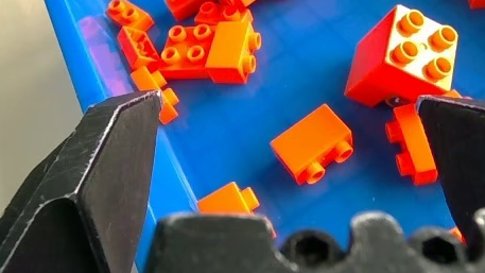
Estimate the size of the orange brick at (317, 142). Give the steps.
Real size ≈ 3.0 cm
Opposite edges: (286, 167), (343, 123)
Size in pixels = √((343 - 286)² + (167 - 123)²) = 72 px
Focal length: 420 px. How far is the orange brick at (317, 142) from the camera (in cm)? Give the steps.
Depth = focal length · real size / size in pixels = 420 · 3.0 / 72 = 17.5 cm
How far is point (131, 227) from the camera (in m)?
0.076
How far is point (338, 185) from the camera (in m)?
0.173
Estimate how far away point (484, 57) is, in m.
0.190
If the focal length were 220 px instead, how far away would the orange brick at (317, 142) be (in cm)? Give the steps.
Depth = focal length · real size / size in pixels = 220 · 3.0 / 72 = 9.2 cm
